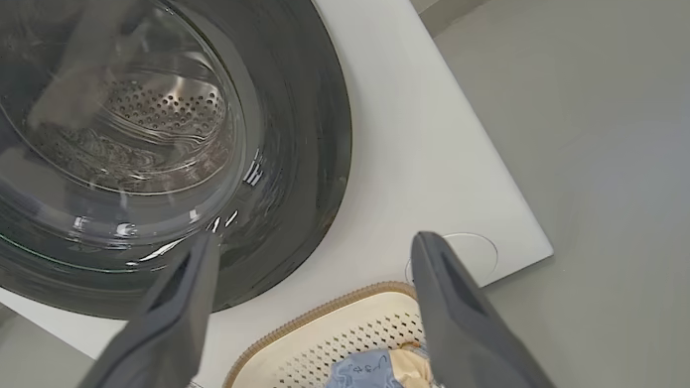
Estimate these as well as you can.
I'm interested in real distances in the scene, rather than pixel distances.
Operator: What's the distance between the point at (605, 99) and the point at (566, 376)?
Robot: 41.1 centimetres
Operator: If I'm looking through this camera, how far away is the point at (57, 43)?
Robot: 41.1 centimetres
Operator: From the point at (47, 354), how far is the point at (519, 120)?
Robot: 125.9 centimetres
Operator: Tell me the distance between the camera and the point at (566, 376).
Robot: 51.7 centimetres
